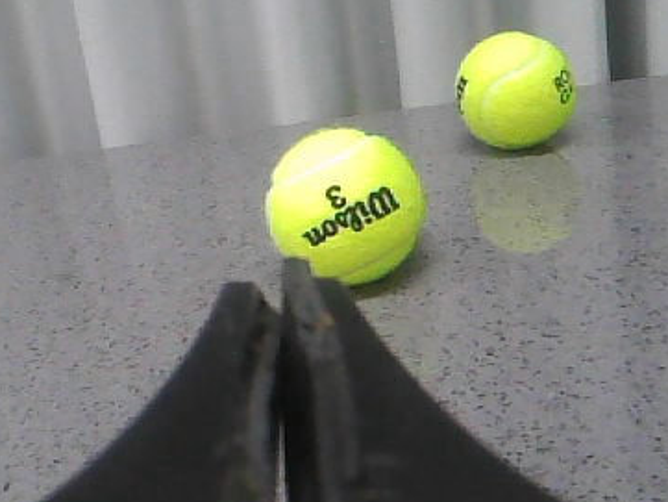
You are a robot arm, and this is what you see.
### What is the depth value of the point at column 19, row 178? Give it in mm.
636 millimeters

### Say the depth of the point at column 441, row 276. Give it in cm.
39.8 centimeters

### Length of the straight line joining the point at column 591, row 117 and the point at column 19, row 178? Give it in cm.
39.2 centimeters

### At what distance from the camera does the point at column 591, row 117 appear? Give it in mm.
577 millimeters

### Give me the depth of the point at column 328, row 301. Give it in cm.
11.4 centimeters

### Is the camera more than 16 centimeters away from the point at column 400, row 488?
no

